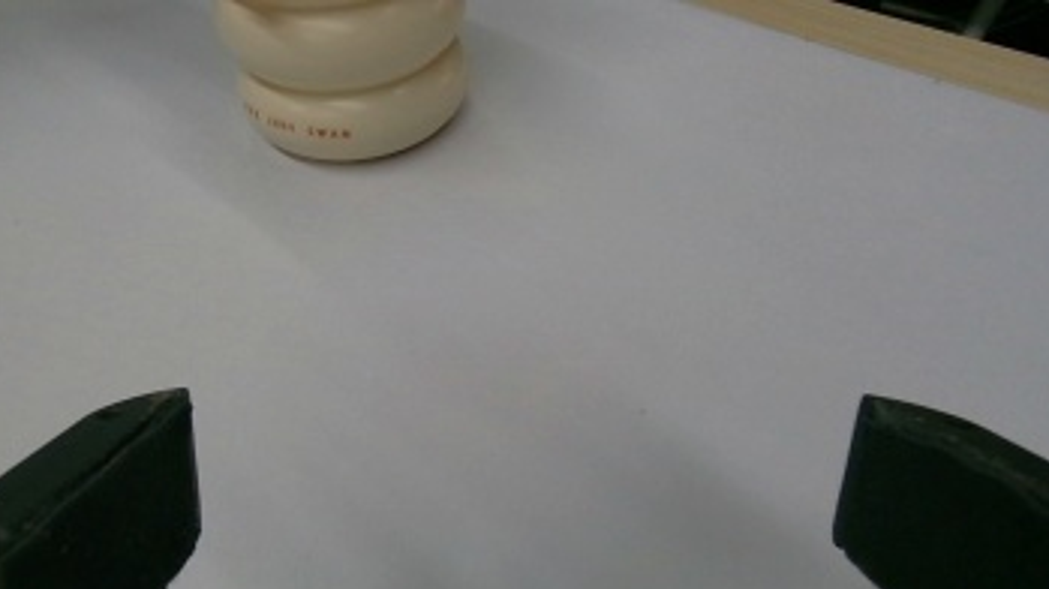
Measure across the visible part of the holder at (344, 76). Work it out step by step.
True span ≈ 9.4 cm
Edge pixels: (238, 81), (464, 81)
Apparent span = 464 - 238 = 226 px
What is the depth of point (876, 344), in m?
0.213
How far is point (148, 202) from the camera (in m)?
0.277
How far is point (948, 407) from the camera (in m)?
0.197
